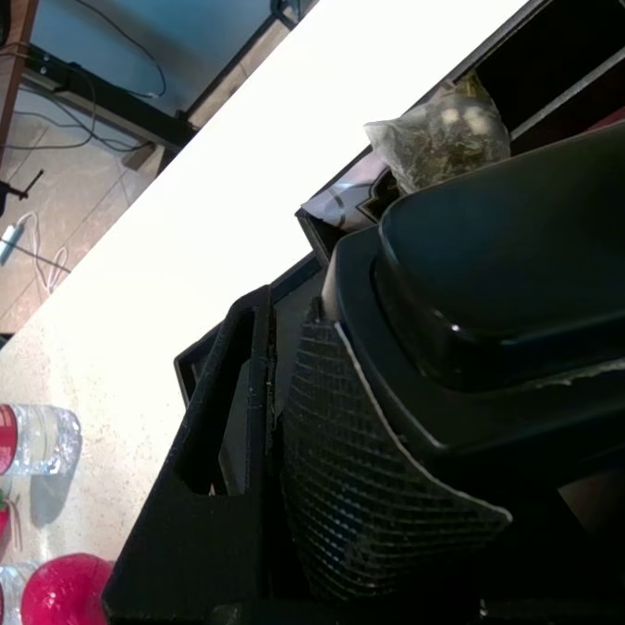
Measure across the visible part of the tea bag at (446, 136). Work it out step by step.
Actual size ≈ 4.8 cm
Opposite edges: (386, 163), (499, 113)
Size in the image = √((499 - 386)² + (163 - 113)²) = 124 px
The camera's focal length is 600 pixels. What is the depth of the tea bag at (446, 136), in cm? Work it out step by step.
Distance from the camera = focal length × actual size / size in the image = 600 × 4.8 / 124 = 23.2 cm
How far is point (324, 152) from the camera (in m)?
0.430
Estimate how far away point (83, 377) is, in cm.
58.2
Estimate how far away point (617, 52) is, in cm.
24.3
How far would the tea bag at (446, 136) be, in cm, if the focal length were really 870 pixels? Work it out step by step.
Distance from the camera = focal length × actual size / size in the image = 870 × 4.8 / 124 = 33.7 cm
